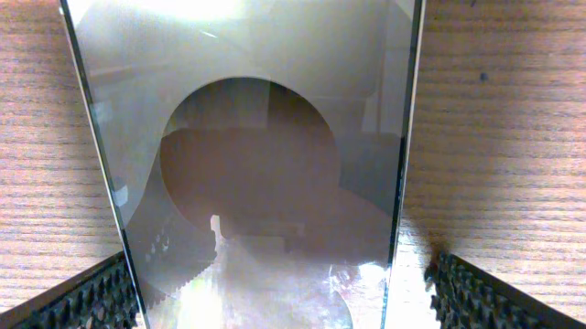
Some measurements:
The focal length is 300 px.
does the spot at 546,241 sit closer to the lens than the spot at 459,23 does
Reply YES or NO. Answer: NO.
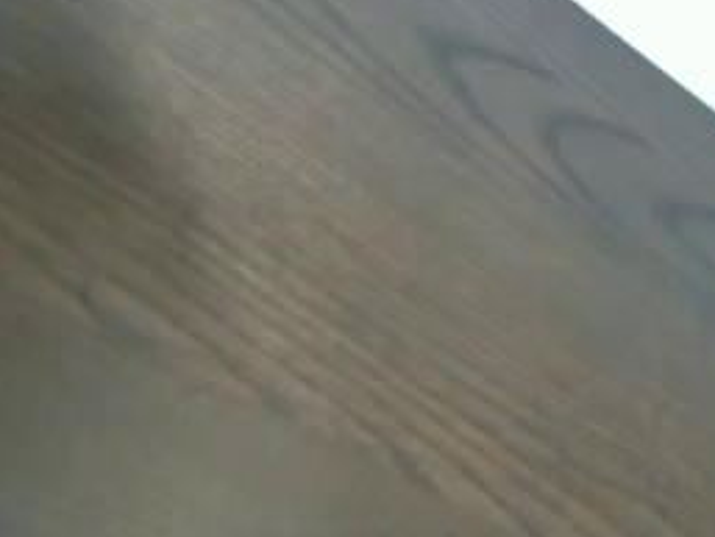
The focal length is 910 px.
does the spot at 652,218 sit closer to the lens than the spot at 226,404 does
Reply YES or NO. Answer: NO.
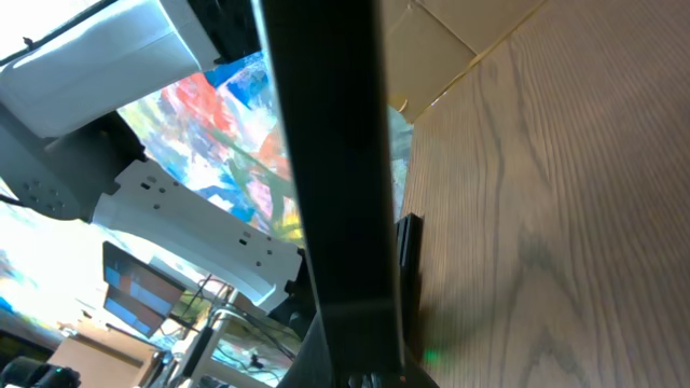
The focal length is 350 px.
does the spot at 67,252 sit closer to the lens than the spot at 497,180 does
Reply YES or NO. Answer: NO.
